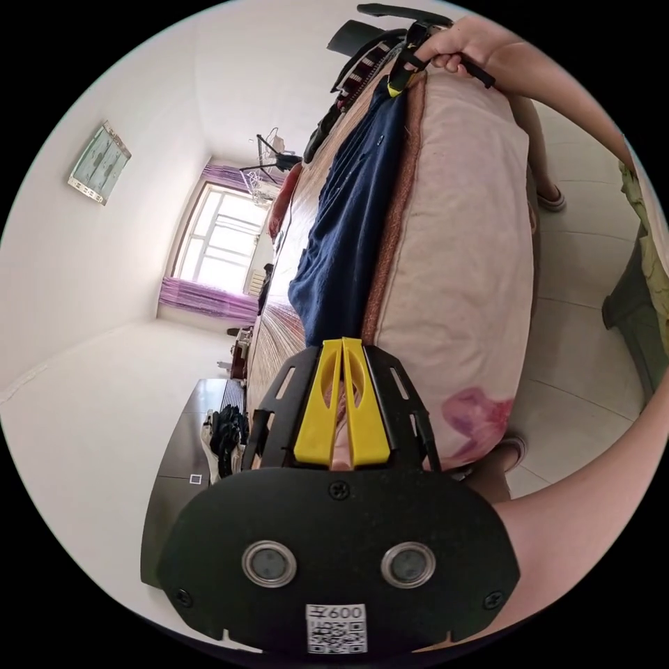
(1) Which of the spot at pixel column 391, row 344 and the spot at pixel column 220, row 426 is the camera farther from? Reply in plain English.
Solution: Of the two, the spot at pixel column 391, row 344 and the spot at pixel column 220, row 426, the farther is the spot at pixel column 220, row 426.
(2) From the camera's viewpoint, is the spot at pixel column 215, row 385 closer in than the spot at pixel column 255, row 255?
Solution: Yep.
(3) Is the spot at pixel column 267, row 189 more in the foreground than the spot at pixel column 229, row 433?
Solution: Nope.
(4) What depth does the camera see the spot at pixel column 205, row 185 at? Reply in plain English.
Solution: The range from the camera to the spot at pixel column 205, row 185 is 3.98 metres.
